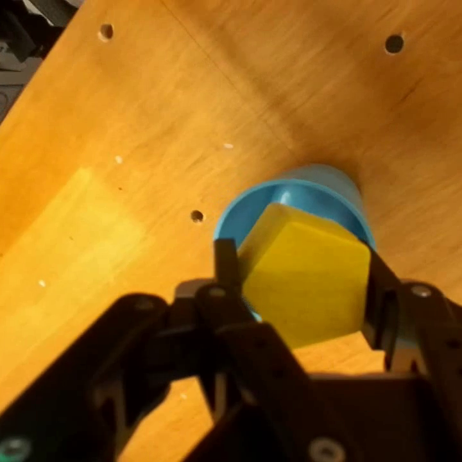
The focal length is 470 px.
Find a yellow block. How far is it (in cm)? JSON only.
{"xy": [303, 257], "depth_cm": 14.1}
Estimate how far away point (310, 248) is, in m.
0.141
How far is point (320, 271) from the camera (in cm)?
14.1
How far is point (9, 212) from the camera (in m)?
0.392
